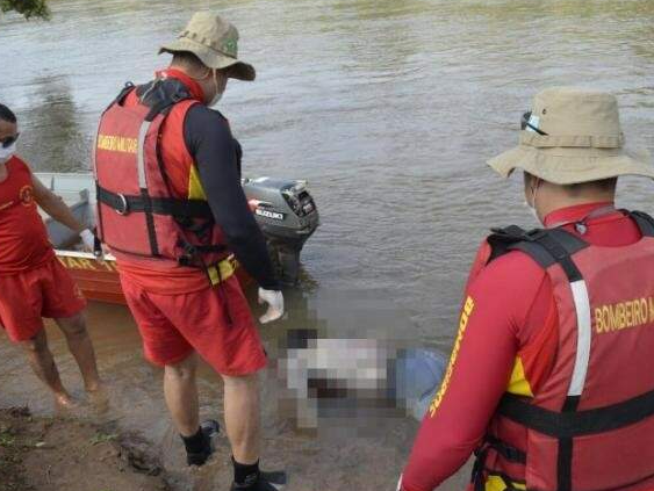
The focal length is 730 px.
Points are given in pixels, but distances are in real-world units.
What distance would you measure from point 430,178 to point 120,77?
1324 cm

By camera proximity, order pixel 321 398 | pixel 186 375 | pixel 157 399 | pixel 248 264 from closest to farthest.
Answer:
1. pixel 248 264
2. pixel 186 375
3. pixel 321 398
4. pixel 157 399

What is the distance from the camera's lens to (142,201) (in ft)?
10.1

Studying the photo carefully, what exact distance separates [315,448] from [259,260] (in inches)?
71.8

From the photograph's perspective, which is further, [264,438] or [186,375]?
[264,438]

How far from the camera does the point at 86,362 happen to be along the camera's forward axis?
4946 millimetres

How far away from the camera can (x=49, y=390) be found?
17.5 feet

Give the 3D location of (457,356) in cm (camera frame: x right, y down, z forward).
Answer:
(33, 28, 186)

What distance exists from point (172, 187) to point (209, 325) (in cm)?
64

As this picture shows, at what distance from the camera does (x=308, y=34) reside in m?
22.9

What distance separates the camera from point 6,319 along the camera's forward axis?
433 cm

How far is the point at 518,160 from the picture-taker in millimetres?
1851

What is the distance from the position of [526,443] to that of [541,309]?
1.38 ft

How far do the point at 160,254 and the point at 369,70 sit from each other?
1472 cm

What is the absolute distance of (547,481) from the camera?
1.86 m

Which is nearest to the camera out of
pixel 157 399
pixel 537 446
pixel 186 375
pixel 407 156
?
pixel 537 446

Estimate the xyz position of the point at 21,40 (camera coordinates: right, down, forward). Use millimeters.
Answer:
(-13238, -8908, 31412)

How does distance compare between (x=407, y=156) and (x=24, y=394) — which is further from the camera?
(x=407, y=156)

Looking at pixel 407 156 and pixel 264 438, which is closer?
pixel 264 438

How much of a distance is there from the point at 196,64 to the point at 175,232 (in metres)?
0.72

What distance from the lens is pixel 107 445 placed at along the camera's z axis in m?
4.27

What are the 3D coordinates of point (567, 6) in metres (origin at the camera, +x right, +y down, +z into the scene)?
(7.22, -7.19, 21.93)

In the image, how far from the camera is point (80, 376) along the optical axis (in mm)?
5636
